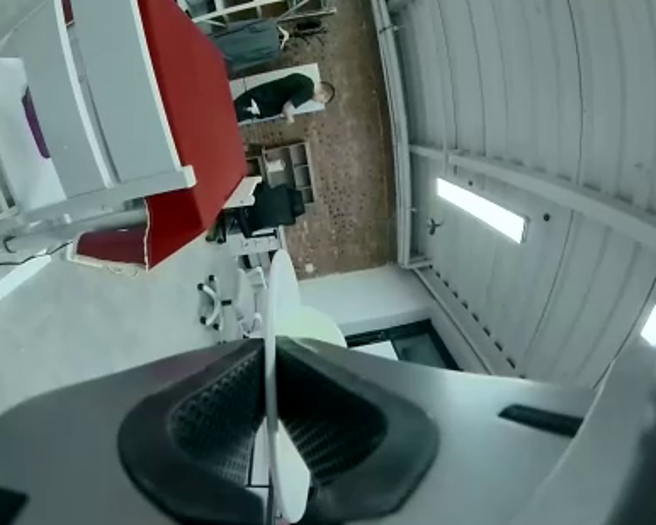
Q1. depth of the spot at 371,260
I need it in meters. Number only.
A1. 3.78

Q2. depth of the spot at 466,328
I need it in meters. Number only.
A2. 2.71

Q3. depth of the spot at 425,328
I need it in meters. Number only.
A3. 3.32

Q4. depth of the spot at 128,216
I need it in meters. Number only.
A4. 0.43

Q5. depth of the spot at 396,248
I need it in meters. Number only.
A5. 3.77

